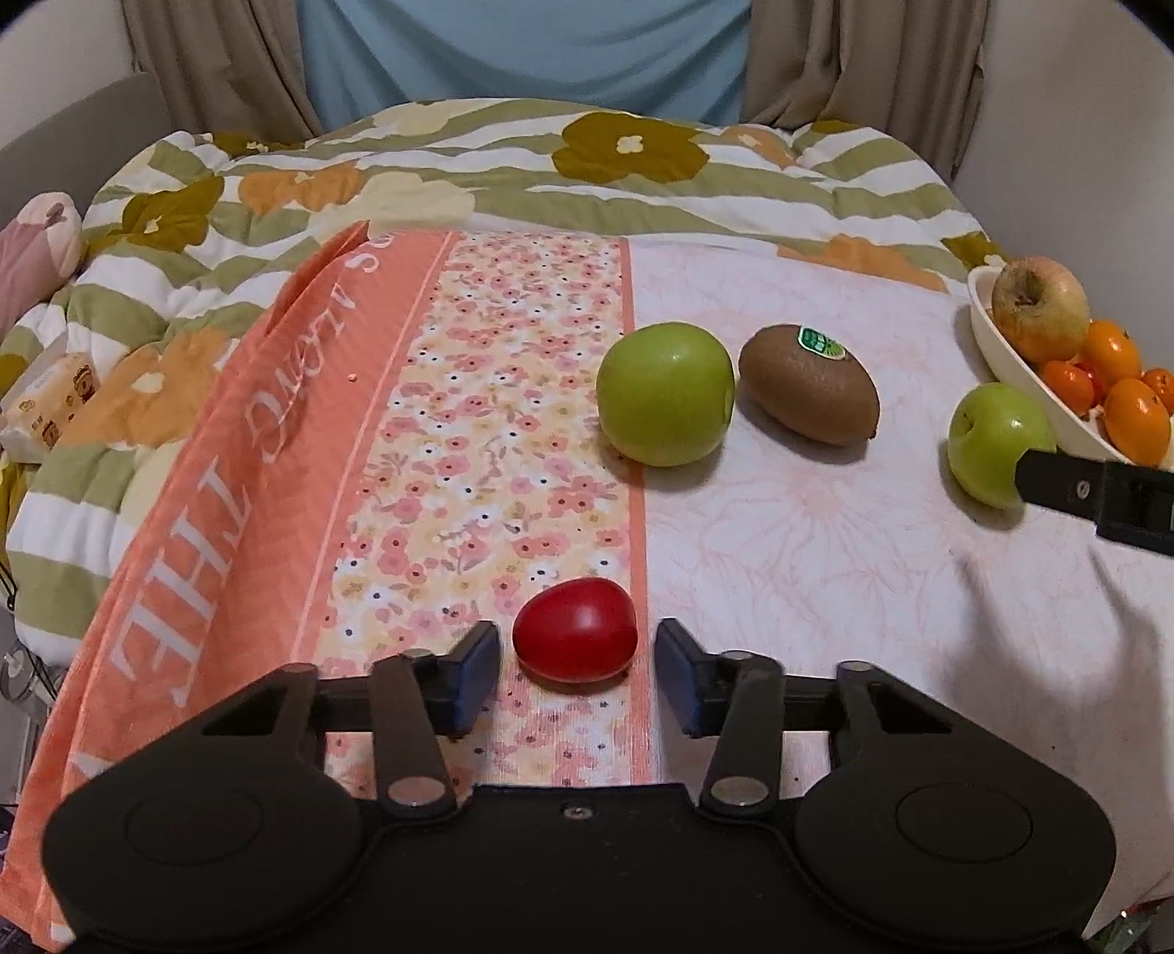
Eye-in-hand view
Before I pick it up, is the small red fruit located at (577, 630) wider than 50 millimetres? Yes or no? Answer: no
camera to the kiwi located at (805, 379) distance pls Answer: 197 millimetres
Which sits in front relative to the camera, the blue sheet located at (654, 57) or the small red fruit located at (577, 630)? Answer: the small red fruit
